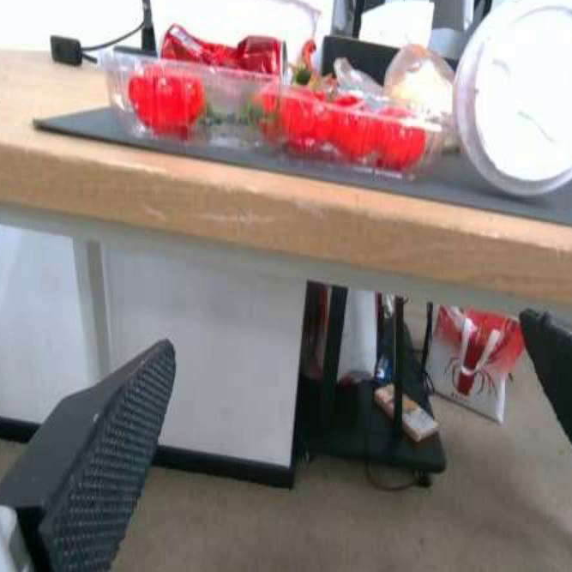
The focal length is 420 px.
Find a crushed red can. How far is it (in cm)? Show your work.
Pixel: (259, 54)
Opposite edges: (164, 41), (285, 57)
Size in pixels = √((285 - 164)² + (57 - 41)²) = 122 px
Real size ≈ 11.8 cm
Distance = focal length · real size / size in pixels = 420 · 11.8 / 122 = 40.6 cm
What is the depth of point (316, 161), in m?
0.230
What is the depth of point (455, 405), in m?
1.455
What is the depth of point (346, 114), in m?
0.216
